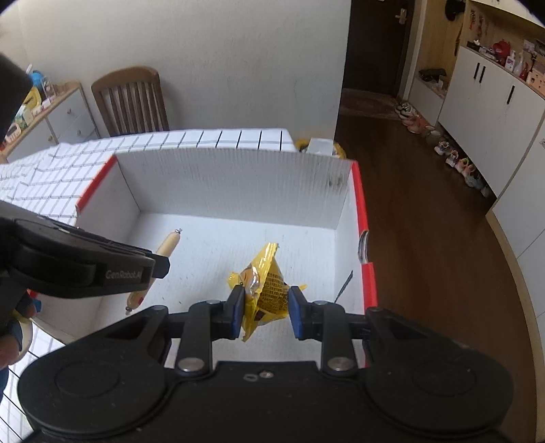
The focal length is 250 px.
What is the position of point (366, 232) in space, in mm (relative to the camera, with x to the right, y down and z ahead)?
(75, 0, 182)

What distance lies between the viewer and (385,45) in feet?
6.216

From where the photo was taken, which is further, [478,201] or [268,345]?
[478,201]

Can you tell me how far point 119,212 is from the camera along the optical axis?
282 mm

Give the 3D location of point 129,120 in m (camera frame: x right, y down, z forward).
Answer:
(-0.697, -0.568, 1.058)

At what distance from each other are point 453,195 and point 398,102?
1382mm

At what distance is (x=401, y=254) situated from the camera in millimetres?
1164

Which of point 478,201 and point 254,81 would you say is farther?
point 478,201

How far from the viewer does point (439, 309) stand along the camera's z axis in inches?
37.87

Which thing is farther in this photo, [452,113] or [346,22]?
[452,113]

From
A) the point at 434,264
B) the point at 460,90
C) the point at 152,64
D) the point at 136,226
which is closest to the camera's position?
the point at 136,226

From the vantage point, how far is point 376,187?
1462 mm

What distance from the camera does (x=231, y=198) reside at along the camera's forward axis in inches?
11.63

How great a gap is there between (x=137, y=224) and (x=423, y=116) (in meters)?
2.660

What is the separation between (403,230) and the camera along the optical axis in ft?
4.119

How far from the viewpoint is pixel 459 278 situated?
1051 mm

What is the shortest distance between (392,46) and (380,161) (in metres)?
1.549

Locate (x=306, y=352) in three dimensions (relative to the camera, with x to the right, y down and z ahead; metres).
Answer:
(0.038, 0.116, 0.224)

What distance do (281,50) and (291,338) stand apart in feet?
3.491

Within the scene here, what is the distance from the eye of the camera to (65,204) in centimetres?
36.0

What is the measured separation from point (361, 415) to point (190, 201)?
30.1 cm

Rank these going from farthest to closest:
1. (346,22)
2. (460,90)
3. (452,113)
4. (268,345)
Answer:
(452,113), (460,90), (346,22), (268,345)

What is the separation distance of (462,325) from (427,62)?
2.514m
